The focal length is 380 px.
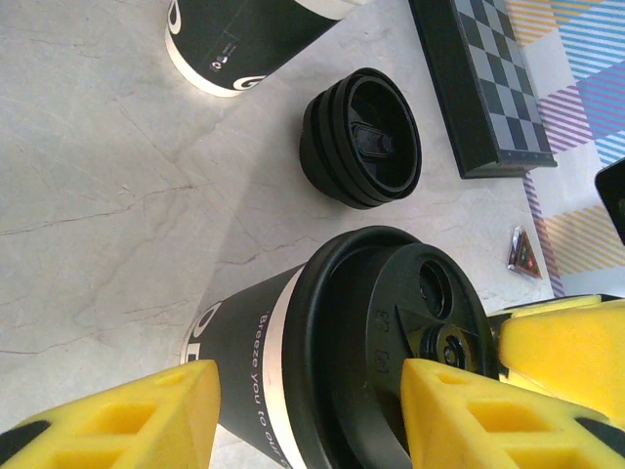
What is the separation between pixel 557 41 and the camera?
1.817 ft

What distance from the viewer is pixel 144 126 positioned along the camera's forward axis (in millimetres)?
205

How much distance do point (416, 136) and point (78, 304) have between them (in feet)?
0.791

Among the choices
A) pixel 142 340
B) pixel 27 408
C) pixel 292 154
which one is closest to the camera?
pixel 27 408

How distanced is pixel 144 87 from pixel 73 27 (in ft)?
0.135

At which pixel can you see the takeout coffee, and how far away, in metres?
(332, 332), 0.105 metres

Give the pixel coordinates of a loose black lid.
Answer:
[362,138]

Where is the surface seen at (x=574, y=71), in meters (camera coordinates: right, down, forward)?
(0.381, -0.233, 0.540)

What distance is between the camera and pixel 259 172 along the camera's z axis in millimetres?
246

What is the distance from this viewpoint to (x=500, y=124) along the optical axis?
411 millimetres

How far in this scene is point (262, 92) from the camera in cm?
26.3

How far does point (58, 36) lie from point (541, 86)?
0.625 meters

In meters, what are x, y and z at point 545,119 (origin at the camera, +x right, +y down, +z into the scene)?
(0.359, -0.175, 0.571)

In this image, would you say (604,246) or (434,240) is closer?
(434,240)

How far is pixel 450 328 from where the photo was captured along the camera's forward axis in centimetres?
11.7

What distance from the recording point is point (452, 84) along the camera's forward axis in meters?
0.411

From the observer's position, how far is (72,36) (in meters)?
0.192

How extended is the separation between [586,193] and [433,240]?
340 mm

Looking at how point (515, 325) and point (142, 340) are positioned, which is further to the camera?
point (142, 340)
